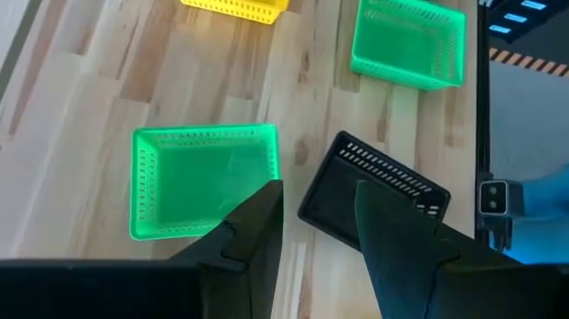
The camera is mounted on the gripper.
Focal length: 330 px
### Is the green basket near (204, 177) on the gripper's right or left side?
left

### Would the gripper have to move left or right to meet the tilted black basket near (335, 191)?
right

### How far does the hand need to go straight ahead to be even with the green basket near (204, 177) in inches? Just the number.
10.2

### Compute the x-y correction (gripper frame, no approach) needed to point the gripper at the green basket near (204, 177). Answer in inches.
left: 4.8; down: 4.8

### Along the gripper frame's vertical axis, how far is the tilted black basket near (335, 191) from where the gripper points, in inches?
down: 5.9

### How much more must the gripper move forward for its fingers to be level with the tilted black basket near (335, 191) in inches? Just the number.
10.8

